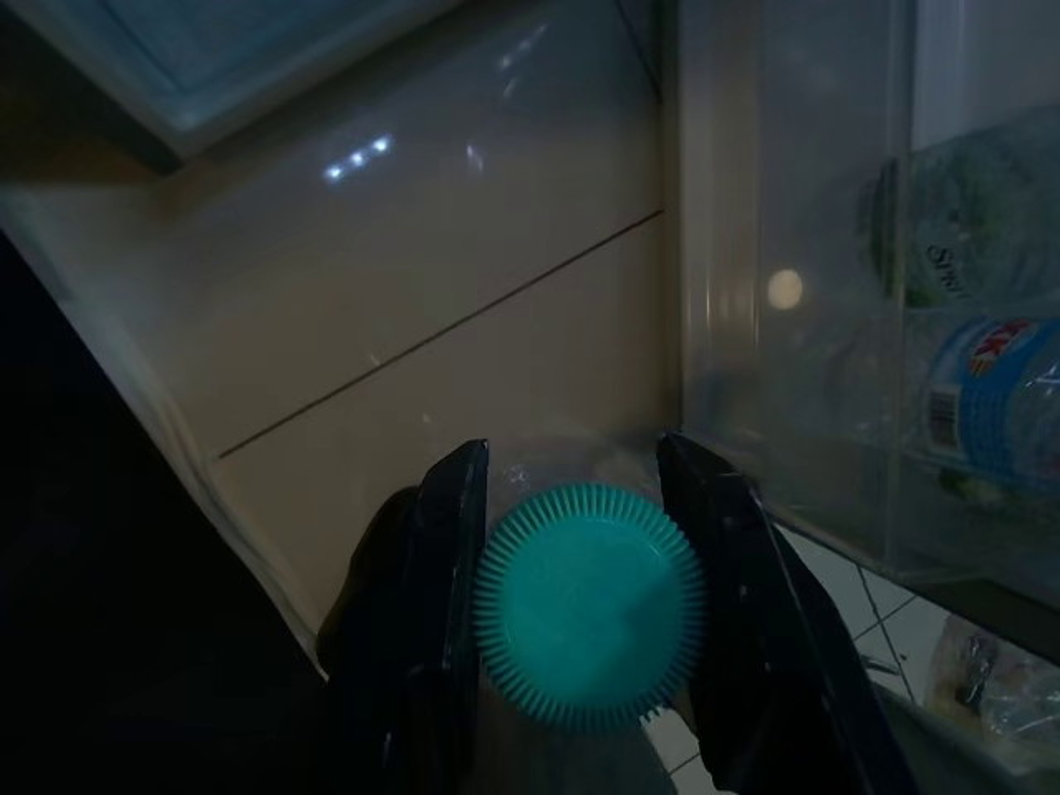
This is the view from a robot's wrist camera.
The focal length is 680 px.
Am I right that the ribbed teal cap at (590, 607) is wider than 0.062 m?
no

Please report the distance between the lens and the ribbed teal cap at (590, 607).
3.2 in

